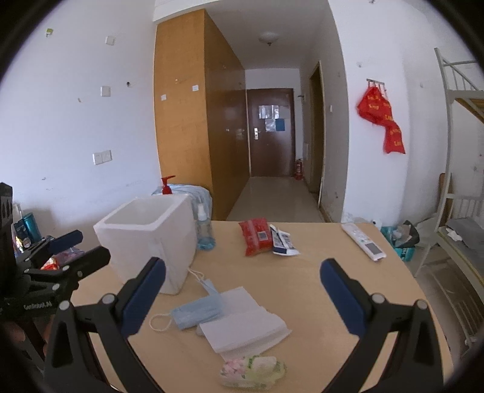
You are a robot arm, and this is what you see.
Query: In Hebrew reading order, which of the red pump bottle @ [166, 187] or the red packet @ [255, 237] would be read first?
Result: the red packet
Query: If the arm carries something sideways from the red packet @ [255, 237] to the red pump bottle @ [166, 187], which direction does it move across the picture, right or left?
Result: left
